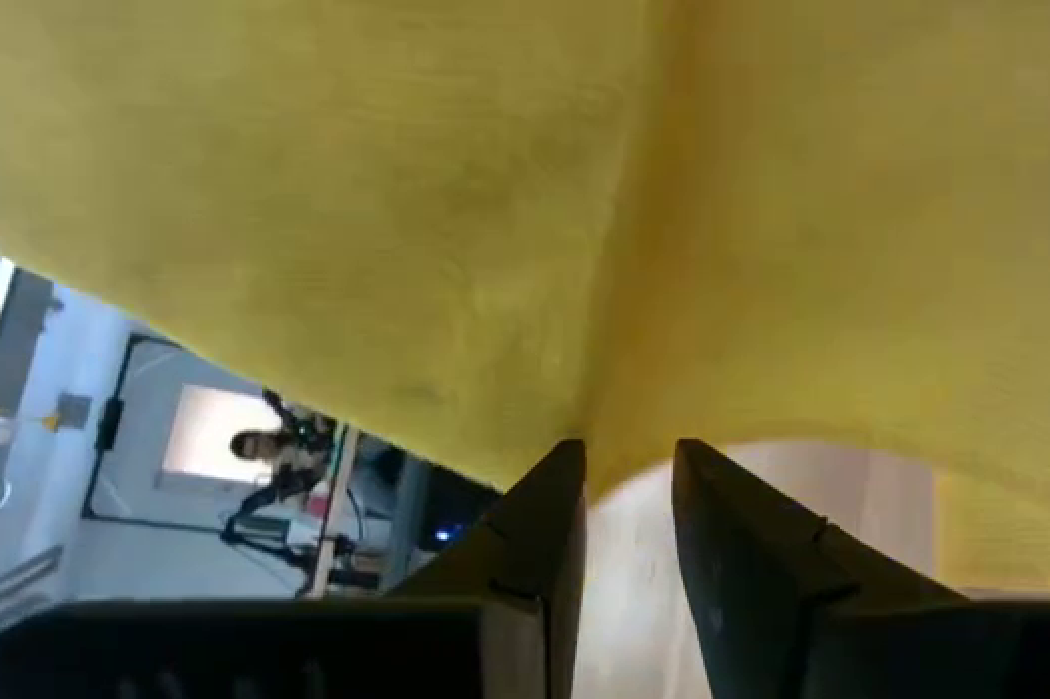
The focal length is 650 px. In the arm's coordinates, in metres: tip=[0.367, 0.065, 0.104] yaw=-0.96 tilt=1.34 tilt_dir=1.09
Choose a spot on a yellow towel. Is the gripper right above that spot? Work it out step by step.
Yellow towel: pixel (632, 223)
Spot straight below the gripper: (1032, 582)
Error right in the image: about 0.015 m (measured in the arm's xy plane; from this camera angle, the point appears left of the landing spot)
Error up in the image: about 0.048 m
Image right, in the arm's axes = (cos(yaw), sin(yaw)) = (cos(-0.96), sin(-0.96)) = (0.574, -0.819)
Image up, in the arm's axes = (-sin(yaw), cos(yaw)) = (0.819, 0.574)
Move = error right * image right + error up * image up = 0.015 * (0.574, -0.819) + 0.048 * (0.819, 0.574) = (0.048, 0.015) m
Goal = tip + move = (0.367, 0.065) + (0.048, 0.015) = (0.415, 0.080) m
Length of the move = sqrt(0.048^2 + 0.015^2) = 0.050 m
Lined up (within 0.02 m)? 0.050 >= 0.02, so no
